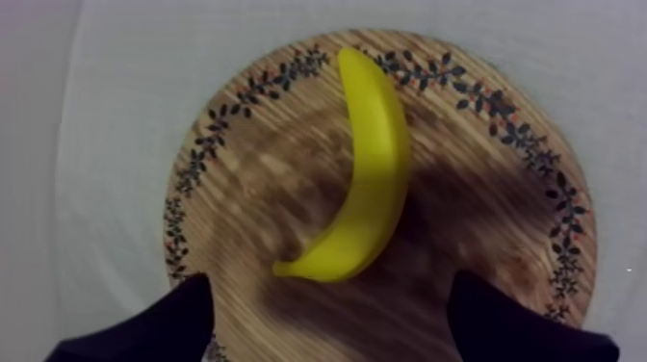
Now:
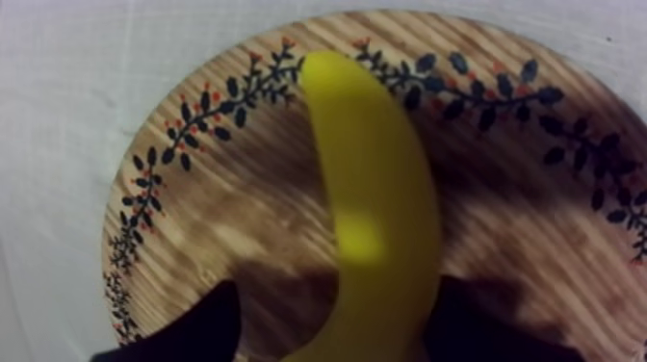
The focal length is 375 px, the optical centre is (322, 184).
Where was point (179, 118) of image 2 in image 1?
[246, 86]
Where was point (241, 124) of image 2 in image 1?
[286, 89]
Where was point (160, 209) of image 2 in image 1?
[224, 145]
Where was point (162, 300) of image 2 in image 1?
[212, 215]
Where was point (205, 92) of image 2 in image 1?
[265, 71]
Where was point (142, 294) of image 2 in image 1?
[196, 212]
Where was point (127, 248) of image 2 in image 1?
[192, 176]
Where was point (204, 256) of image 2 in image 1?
[250, 177]
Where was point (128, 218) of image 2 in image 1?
[197, 153]
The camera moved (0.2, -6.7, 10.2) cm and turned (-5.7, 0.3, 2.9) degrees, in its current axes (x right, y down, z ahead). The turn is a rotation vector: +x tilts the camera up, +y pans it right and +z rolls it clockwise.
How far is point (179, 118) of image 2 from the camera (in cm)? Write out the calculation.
Same point in image 1: (246, 86)
Lens distortion: too large to triangulate
Depth: about 16.1 cm
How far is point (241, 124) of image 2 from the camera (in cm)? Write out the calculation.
Same point in image 1: (286, 89)
Lens distortion: small
With the camera's turn undone = (286, 89) rotated by (5.7, -0.3, -2.9) degrees = (277, 50)
Parallax in y = 50 - 124 = -74 px
Pixels from centre = 50 - 184 = -134 px
Depth = (focal length * move down - pixels from centre * move ahead) / parallax = (375 * (-6.7) - (-134) * 10.2) / (-74) = (-2512.5 - (-1366.8)) / (-74) = -1145.7 / (-74) = 15.5 cm
